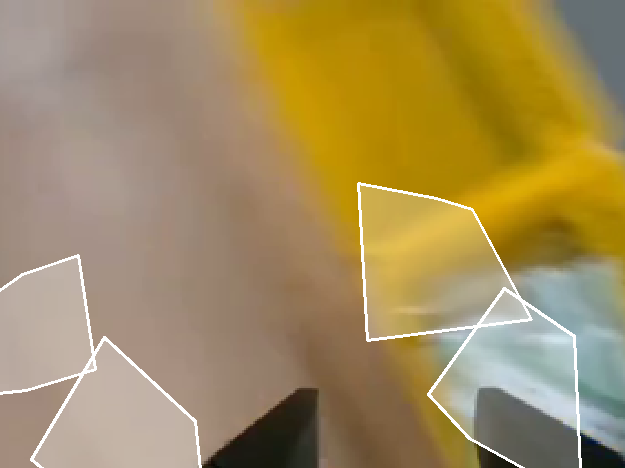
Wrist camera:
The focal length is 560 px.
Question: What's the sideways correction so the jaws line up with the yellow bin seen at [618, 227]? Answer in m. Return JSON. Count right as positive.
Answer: {"right_m": 0.097}

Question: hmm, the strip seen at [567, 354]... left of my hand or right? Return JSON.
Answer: {"value": "right"}

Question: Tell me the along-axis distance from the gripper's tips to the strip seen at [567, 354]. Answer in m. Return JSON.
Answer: {"value_m": 0.107}

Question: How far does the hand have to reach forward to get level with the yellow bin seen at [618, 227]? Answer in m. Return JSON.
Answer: {"value_m": 0.124}

